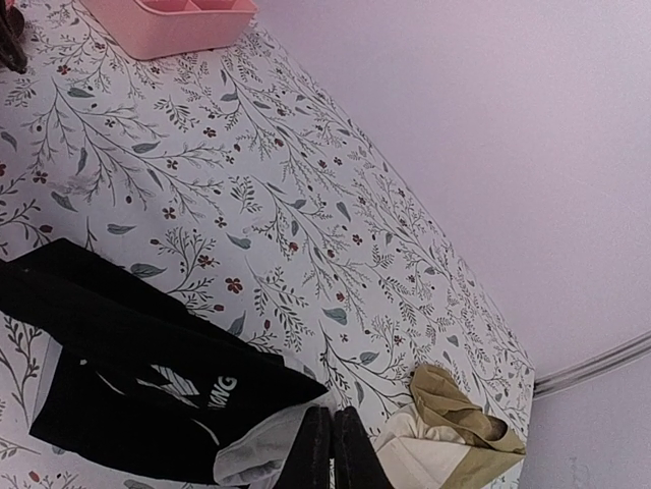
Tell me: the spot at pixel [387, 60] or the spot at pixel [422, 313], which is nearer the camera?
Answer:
spot at pixel [422, 313]
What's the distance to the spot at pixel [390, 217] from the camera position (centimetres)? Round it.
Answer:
54
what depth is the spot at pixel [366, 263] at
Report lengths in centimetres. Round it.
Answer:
45
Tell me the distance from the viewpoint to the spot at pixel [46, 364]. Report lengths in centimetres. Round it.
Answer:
18
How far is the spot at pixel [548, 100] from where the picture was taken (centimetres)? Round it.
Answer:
45
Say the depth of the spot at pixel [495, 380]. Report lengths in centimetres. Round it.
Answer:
52
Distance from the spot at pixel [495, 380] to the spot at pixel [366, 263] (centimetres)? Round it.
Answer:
32
